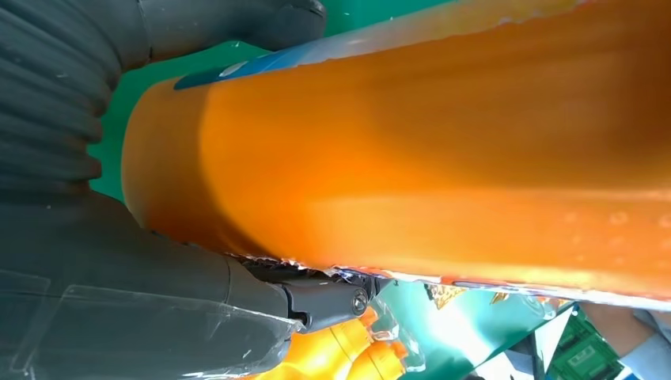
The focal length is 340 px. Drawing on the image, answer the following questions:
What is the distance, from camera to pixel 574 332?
2.036 metres

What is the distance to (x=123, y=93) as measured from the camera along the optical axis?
0.176 m

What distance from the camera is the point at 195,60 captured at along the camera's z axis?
0.592 feet

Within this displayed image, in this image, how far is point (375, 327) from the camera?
31.4cm

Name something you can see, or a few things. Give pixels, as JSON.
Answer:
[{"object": "orange bottle", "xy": [444, 151]}]

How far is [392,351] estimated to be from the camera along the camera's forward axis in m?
0.383

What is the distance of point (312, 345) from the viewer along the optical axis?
29.3cm

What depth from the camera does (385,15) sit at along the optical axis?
209 mm
